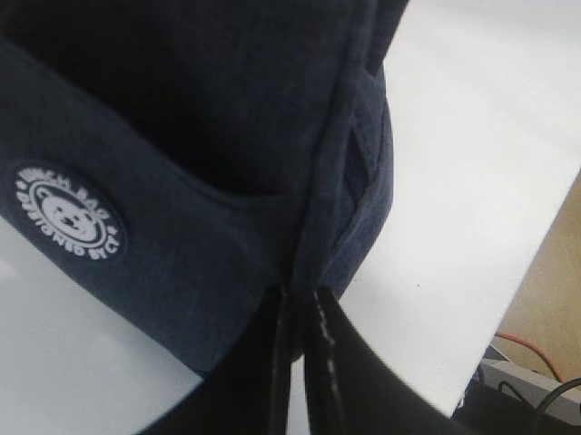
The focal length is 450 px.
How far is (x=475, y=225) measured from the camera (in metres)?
0.283

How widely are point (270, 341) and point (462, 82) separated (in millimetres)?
280

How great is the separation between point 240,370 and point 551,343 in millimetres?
1132

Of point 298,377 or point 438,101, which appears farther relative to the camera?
point 438,101

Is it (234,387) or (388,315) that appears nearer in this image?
(234,387)

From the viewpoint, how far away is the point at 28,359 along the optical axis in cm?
22.4

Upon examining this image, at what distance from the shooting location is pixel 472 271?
0.273 meters

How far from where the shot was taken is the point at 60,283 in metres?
0.237

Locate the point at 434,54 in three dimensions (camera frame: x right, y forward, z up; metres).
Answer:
(0.101, 0.316, 0.104)

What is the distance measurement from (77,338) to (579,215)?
1210 millimetres

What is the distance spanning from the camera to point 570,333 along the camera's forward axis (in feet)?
3.350

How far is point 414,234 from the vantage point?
10.81 inches

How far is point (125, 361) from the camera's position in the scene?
231 mm

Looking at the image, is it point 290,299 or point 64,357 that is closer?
point 290,299

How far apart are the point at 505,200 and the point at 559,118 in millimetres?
81

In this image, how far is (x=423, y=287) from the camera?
26.6 cm

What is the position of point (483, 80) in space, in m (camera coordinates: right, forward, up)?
(0.135, 0.316, 0.086)
